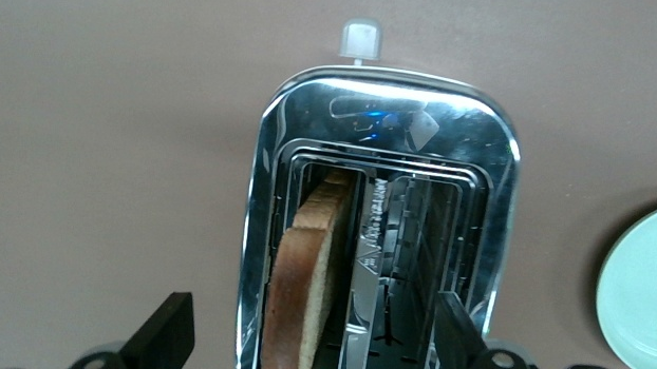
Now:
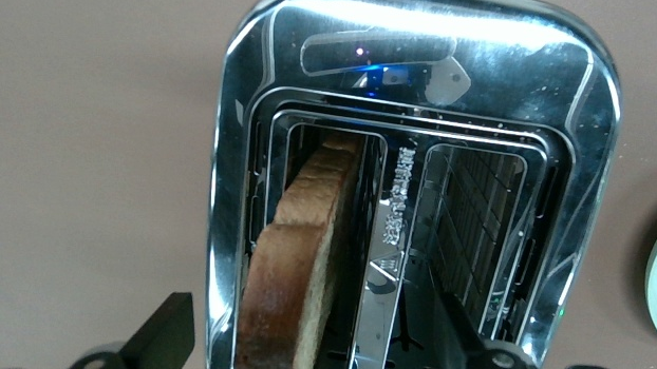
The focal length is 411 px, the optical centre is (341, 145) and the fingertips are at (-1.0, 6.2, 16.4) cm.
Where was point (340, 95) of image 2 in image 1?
[338, 144]
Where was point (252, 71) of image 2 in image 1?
[279, 128]
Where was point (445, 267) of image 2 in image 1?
[420, 279]
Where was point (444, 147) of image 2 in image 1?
[406, 179]
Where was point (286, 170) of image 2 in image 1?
[300, 195]
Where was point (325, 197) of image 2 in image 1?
[326, 212]
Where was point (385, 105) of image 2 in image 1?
[367, 151]
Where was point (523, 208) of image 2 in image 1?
[460, 220]
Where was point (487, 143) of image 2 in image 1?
[435, 176]
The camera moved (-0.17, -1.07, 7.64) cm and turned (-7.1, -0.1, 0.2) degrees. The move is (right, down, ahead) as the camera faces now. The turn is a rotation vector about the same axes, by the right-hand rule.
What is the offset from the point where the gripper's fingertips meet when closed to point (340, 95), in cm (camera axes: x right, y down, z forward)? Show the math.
Match in image 1: (338, 144)
Lens distortion: small
Without the rotation = (338, 144) rotated by (7.1, 0.1, -0.2) degrees = (339, 93)
Disparity in y = 93 - 95 = -2 px, too small to triangulate
Depth by eye ≈ 14.5 cm
Right of the camera = (x - centre x) × depth / focal length = (340 - 341) × 14.5 / 411 = 0.0 cm
Down from the camera = (y - centre y) × depth / focal length = (95 - 145) × 14.5 / 411 = -1.8 cm
From the fingertips = (right, down, depth) - fingertips = (0.0, -1.8, 14.5) - (-1.0, 6.2, 16.4) = (1.0, -8.0, -1.9) cm
If I closed now, would that point be between the fingertips? no
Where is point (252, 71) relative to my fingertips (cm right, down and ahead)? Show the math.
Match in image 1: (279, 128)
Lens distortion: small
Without the rotation = (279, 128) rotated by (7.1, 0.1, -0.2) degrees = (279, 77)
Disparity in x = 279 - 252 = 27 px
Pixels from centre = 279 - 341 = -62 px
Depth = (focal length × move right - pixels from centre × move ahead) / disparity = (411 × (-0.17) - (-62) × 7.64) / 27 = (-69.87 - (-473.68)) / 27 = 403.81 / 27 = 15.0 cm
Right of the camera = (x - centre x) × depth / focal length = (252 - 341) × 15.0 / 411 = -3.2 cm
Down from the camera = (y - centre y) × depth / focal length = (71 - 145) × 15.0 / 411 = -2.7 cm
From the fingertips = (right, down, depth) - fingertips = (-3.2, -2.7, 15.0) - (-1.0, 6.2, 16.4) = (-2.2, -8.9, -1.4) cm
If I closed now, would that point be between the fingertips? no
